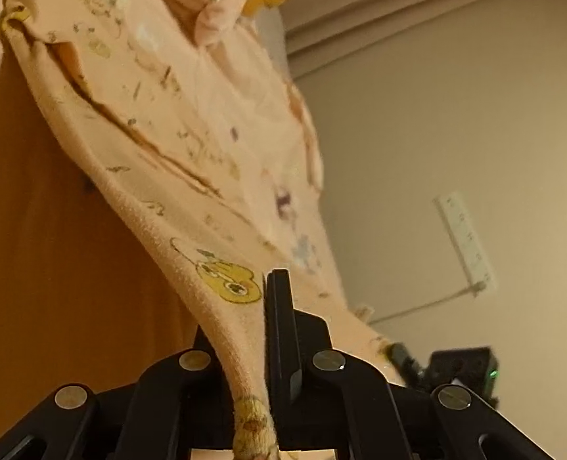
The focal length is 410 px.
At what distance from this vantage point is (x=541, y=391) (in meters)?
1.150

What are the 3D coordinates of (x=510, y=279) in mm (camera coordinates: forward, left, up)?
(1307, -822, -200)

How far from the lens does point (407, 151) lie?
160.7cm

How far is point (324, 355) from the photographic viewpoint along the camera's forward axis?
0.086 meters

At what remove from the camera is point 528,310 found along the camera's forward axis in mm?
1252

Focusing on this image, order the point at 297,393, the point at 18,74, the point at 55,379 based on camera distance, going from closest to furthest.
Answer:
1. the point at 297,393
2. the point at 55,379
3. the point at 18,74

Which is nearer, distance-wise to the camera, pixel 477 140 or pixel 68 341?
pixel 68 341

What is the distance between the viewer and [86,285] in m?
0.238

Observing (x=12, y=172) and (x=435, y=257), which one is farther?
(x=435, y=257)

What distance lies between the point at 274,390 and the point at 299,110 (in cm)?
105.6

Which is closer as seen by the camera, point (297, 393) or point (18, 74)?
point (297, 393)

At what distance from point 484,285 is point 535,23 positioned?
52.15 inches

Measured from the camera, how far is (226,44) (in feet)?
2.424

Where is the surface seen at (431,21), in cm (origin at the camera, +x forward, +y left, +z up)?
(175.2, -76.1, 102.3)

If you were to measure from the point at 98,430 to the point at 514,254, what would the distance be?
5.057ft

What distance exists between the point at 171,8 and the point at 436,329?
4.214 feet

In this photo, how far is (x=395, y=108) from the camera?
1.688 meters

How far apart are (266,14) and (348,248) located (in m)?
0.926

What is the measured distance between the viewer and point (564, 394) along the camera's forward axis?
1.114 m

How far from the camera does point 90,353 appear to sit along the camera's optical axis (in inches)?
8.62

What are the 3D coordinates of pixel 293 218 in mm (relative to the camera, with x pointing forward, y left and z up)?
(885, -21, 25)

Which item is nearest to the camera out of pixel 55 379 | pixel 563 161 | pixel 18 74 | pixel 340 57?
pixel 55 379
